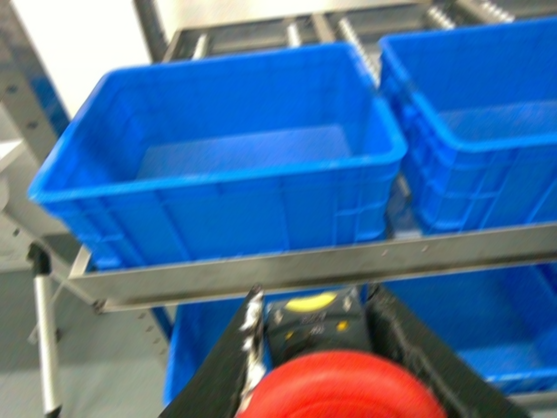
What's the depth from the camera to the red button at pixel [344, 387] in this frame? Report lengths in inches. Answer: Close to 2.5 inches.
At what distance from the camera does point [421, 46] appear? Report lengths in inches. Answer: It's roughly 23.1 inches from the lens.
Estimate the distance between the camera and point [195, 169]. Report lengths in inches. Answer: Looks like 25.1 inches.
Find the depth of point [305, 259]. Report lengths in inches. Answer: About 19.0 inches.
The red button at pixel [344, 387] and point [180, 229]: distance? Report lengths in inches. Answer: Best guess: 15.7 inches.
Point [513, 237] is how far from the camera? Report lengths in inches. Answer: 18.9 inches, roughly.
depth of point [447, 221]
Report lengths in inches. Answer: I'd estimate 18.6 inches.
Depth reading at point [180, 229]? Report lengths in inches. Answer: It's roughly 17.1 inches from the lens.
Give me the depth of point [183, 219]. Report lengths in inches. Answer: Roughly 16.6 inches.
